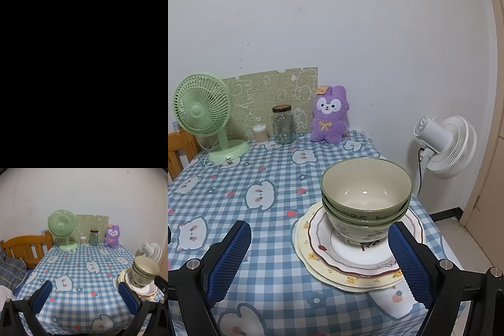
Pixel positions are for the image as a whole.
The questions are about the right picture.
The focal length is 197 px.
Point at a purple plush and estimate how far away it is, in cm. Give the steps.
Pixel: (328, 114)
Edge pixels: (313, 113), (346, 115)
Apparent size = sqrt((346 - 313)^2 + (115 - 113)^2) = 33 px
Physical size: about 12.3 cm
Depth = focal length * physical size / apparent size = 197 * 12.3 / 33 = 73.4 cm
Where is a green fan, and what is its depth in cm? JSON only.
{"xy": [203, 114], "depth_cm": 51.1}
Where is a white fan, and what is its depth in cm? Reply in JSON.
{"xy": [445, 146], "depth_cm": 67.8}
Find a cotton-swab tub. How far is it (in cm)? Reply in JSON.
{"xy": [260, 133], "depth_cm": 71.9}
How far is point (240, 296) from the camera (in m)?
0.233
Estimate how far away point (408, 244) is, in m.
0.090
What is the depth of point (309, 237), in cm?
27.9
